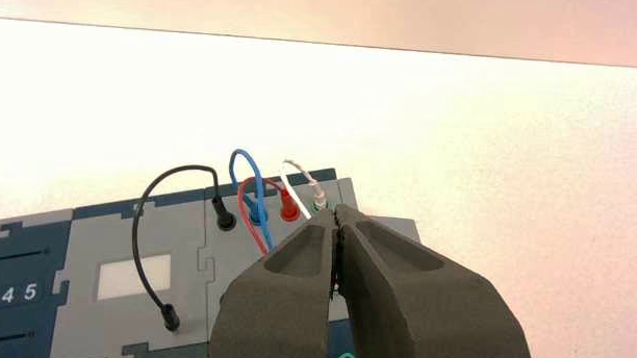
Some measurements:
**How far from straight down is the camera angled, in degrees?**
29 deg

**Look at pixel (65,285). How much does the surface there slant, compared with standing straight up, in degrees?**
89 deg

